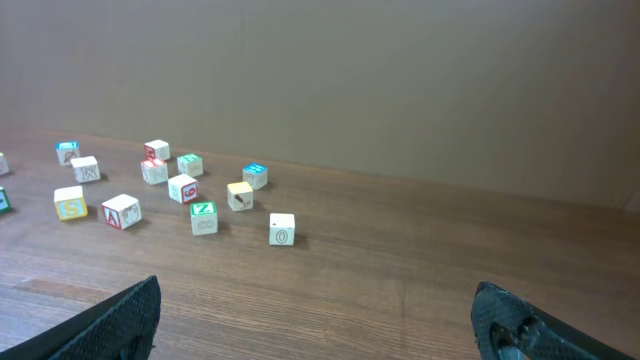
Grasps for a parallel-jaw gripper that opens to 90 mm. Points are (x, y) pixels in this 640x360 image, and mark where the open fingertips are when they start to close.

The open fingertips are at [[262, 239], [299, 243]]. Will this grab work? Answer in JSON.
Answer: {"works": true}

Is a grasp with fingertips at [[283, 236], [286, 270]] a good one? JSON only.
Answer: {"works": false, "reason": "finger_hits_object"}

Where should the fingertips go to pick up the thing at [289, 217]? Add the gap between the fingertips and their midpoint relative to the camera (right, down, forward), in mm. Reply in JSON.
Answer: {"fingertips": [[260, 235], [301, 235]], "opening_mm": 51, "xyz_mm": [-45, 72, 413]}

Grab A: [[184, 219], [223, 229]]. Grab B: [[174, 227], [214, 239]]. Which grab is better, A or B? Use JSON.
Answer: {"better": "A", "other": "slips"}

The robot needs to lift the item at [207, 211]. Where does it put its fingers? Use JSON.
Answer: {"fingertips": [[183, 225], [225, 221]]}

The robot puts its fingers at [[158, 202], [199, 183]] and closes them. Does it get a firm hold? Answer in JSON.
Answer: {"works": true}

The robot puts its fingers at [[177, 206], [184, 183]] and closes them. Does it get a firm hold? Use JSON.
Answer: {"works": true}

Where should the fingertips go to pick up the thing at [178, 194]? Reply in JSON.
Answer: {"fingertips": [[160, 190], [208, 196]]}

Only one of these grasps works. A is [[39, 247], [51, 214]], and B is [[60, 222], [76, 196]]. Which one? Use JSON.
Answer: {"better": "B", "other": "finger_hits_object"}

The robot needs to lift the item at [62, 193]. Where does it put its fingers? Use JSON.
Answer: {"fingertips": [[48, 212], [95, 204]]}

